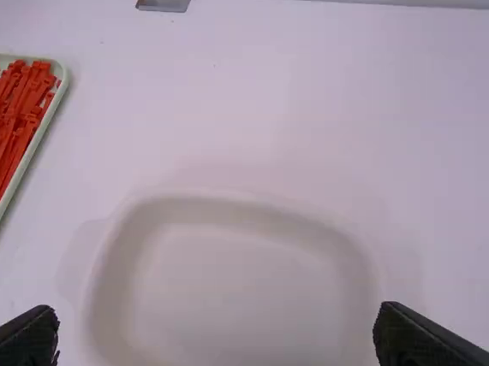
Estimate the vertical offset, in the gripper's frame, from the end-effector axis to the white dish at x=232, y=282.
Down: 94 millimeters.
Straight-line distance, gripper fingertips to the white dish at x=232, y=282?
Approx. 161 millimeters.
